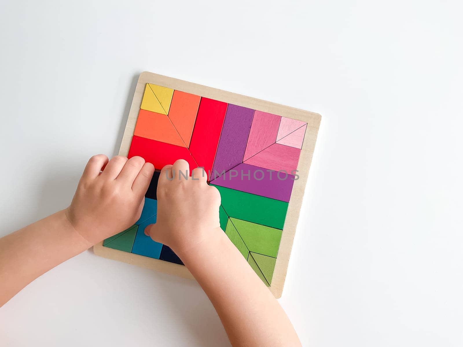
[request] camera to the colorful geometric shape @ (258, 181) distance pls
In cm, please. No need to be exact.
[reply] Roughly 43 centimetres
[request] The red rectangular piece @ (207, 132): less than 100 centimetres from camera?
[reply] Yes
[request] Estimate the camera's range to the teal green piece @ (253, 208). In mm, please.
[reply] Roughly 427 millimetres
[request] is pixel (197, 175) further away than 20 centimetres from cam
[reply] Yes
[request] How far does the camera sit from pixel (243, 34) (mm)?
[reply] Roughly 444 millimetres
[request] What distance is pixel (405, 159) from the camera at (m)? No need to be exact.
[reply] Roughly 0.44 metres
